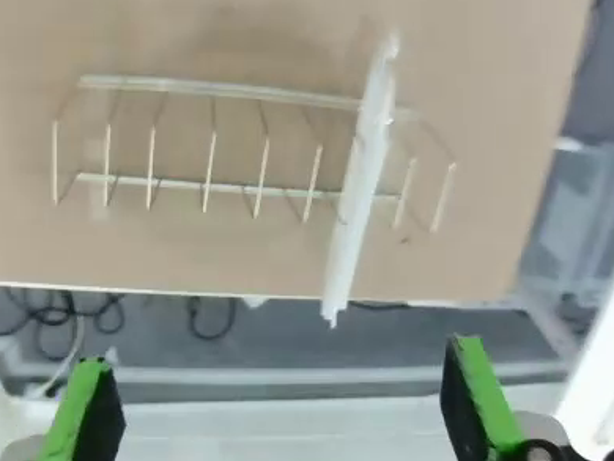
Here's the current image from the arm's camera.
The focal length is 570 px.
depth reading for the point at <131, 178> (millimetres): 490
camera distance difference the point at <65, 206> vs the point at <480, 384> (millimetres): 379
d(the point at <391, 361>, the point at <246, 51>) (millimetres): 1595
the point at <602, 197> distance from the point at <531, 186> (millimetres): 1326
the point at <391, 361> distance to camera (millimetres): 1902
